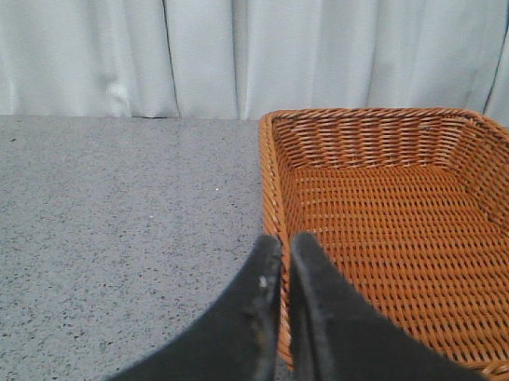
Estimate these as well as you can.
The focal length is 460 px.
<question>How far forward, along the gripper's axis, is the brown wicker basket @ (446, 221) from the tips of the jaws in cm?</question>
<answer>25.9 cm</answer>
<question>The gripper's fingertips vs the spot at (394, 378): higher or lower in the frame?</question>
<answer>Higher</answer>
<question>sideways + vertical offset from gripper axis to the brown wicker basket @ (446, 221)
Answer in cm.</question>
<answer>14.5 cm right and 12.1 cm down</answer>
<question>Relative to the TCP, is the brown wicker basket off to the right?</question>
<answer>Yes</answer>
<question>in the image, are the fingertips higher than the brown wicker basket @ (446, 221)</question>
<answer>No</answer>
